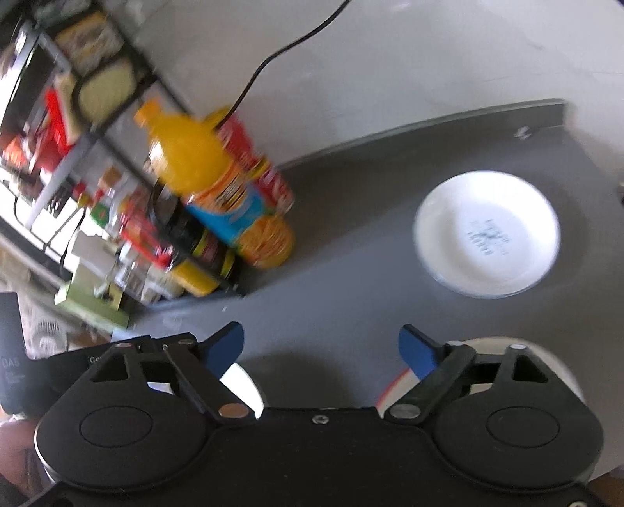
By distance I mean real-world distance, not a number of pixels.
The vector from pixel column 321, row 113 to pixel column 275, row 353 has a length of 345 millimeters.
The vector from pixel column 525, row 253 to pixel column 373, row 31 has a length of 331 millimeters.
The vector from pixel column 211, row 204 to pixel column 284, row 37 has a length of 240 millimeters.
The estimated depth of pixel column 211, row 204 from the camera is 310 millimeters.
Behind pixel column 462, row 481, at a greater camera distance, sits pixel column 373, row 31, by 250 millimeters.
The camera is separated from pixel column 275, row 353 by 350 millimeters.
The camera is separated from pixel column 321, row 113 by 397 millimeters.
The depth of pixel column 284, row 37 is 296 millimeters.
